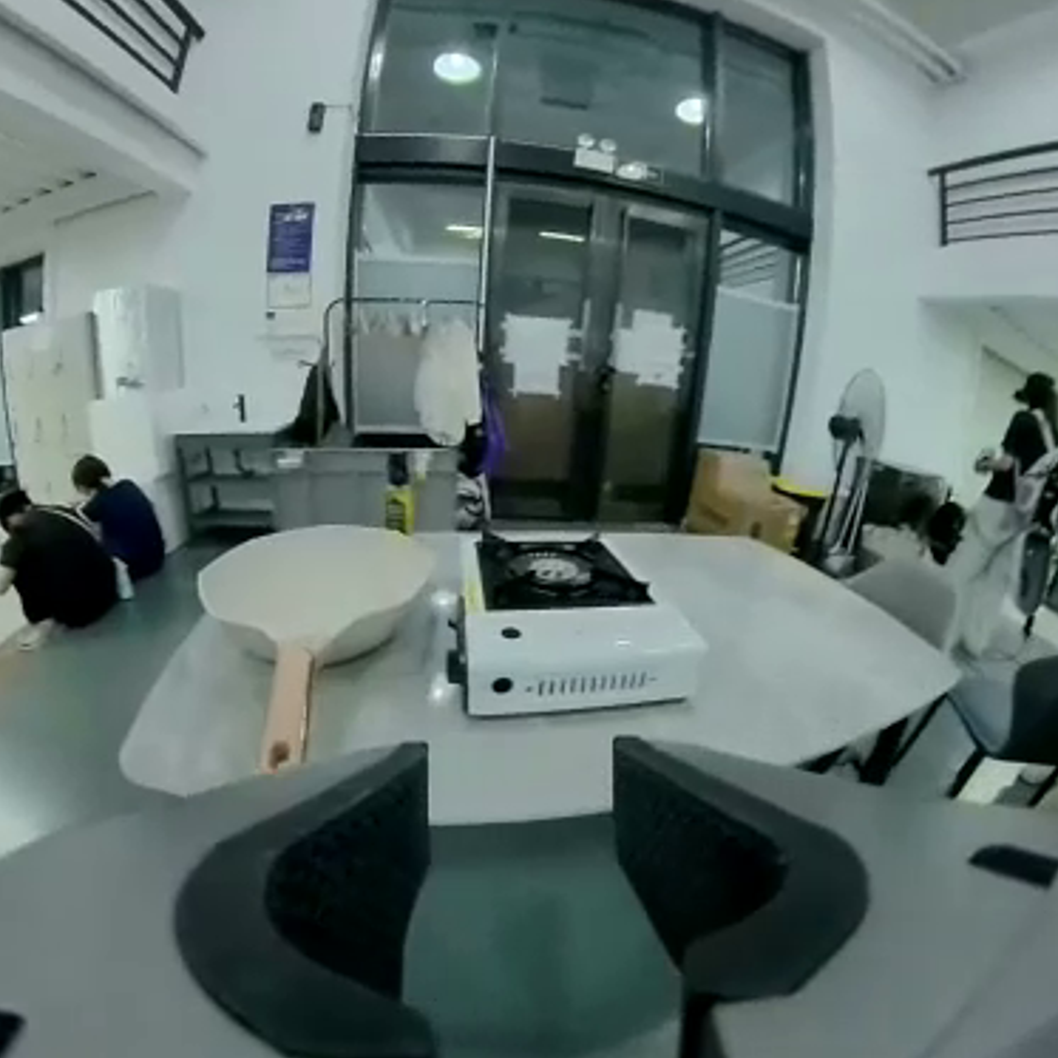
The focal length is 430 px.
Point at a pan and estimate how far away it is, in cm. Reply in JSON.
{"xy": [310, 594], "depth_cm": 60.7}
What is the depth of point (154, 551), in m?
2.084
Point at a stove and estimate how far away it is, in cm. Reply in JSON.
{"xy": [563, 625], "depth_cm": 45.9}
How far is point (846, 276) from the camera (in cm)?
261.5
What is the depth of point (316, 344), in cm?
241.9
